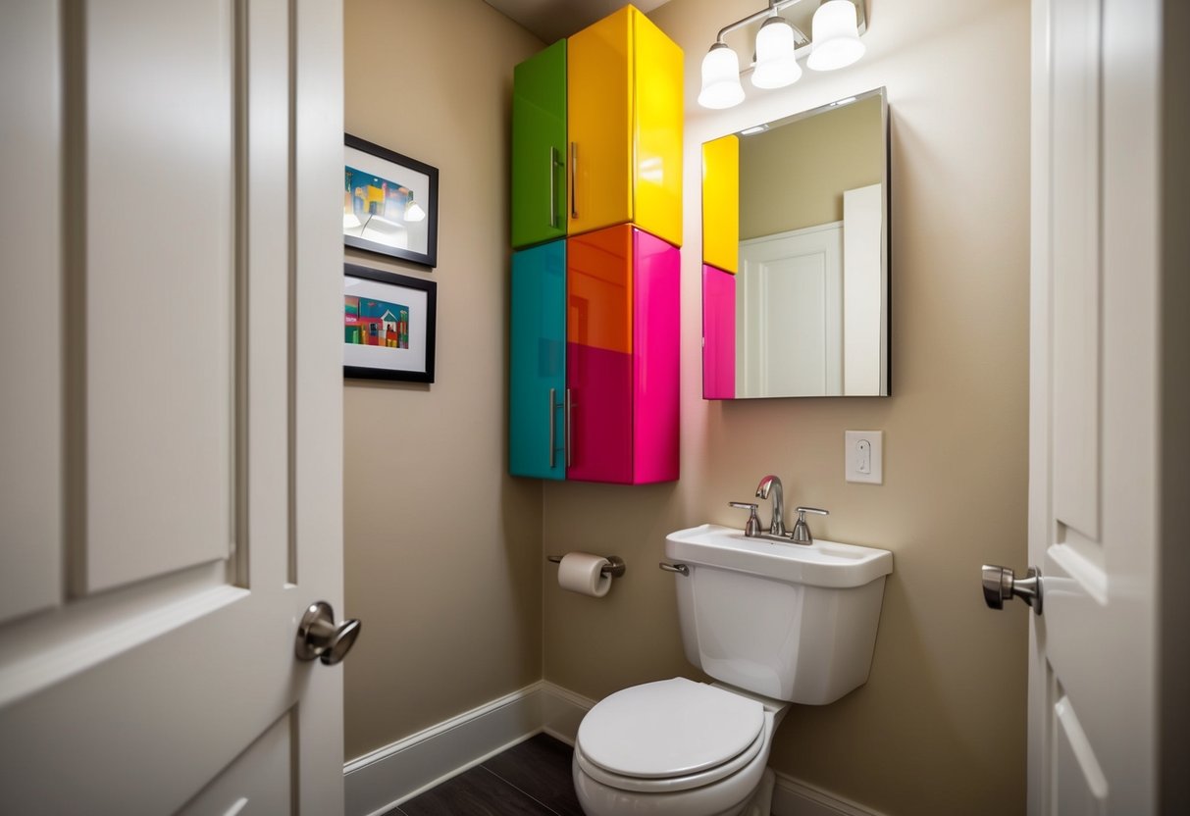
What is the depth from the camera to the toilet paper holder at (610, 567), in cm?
204.9
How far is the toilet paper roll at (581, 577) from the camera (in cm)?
201.2
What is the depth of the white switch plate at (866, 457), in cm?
158.1
